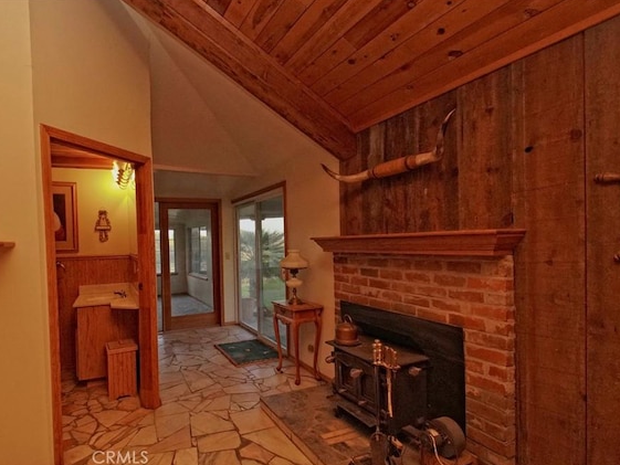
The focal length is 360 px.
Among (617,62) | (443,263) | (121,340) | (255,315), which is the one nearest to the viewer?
(617,62)

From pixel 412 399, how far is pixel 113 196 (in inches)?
146

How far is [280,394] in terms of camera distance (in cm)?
302

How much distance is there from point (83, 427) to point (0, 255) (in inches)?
60.7

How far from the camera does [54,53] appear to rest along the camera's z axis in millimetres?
2163

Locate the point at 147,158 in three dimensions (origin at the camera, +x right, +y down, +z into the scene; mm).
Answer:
(-1382, -628, 2964)

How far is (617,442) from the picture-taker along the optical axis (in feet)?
5.14

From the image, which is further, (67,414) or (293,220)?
(293,220)

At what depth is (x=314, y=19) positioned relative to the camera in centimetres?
207

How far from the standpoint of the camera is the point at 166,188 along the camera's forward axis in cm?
530

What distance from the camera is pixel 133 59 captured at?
283 cm

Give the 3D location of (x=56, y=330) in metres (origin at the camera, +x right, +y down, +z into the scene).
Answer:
(-1.56, 0.61, 2.13)

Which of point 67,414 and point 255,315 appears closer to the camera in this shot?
point 67,414

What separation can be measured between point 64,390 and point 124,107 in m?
2.73

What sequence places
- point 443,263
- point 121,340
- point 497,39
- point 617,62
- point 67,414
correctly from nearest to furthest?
point 617,62 < point 497,39 < point 443,263 < point 67,414 < point 121,340

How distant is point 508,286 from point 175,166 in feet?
11.9

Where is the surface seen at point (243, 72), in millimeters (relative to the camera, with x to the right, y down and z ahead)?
(-476, -1140, 2515)

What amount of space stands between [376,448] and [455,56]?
7.15ft

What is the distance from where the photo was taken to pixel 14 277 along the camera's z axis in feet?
6.48

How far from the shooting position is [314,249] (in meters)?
3.66

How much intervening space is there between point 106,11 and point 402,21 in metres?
2.18

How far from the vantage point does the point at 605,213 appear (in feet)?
5.13

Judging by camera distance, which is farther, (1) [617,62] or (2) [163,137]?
(2) [163,137]
